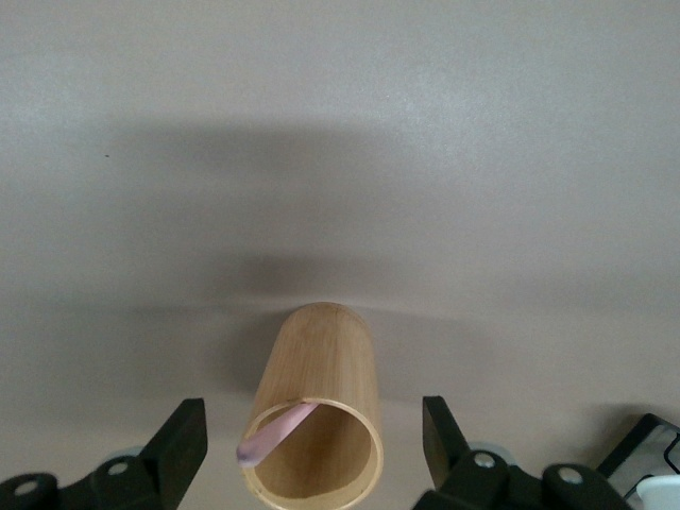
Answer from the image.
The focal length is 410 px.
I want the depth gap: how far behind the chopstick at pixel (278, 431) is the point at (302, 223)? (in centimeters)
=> 9.6
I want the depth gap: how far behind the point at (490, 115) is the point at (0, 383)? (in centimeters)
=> 7.8
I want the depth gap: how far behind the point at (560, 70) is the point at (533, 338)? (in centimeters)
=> 6.0
